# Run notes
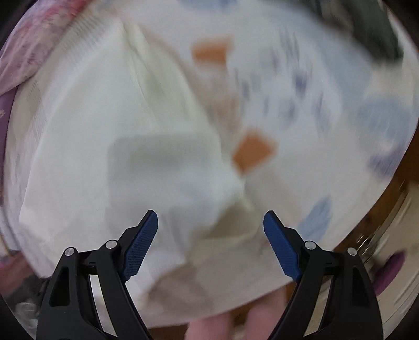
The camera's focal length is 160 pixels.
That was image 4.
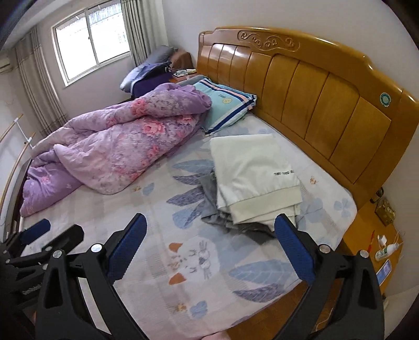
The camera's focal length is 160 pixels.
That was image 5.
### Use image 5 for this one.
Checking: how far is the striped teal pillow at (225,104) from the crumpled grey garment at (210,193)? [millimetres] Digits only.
634

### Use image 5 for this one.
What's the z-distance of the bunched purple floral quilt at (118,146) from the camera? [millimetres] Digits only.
742

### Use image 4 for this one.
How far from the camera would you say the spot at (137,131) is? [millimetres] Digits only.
168

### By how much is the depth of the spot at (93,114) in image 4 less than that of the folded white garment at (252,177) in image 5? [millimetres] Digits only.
365

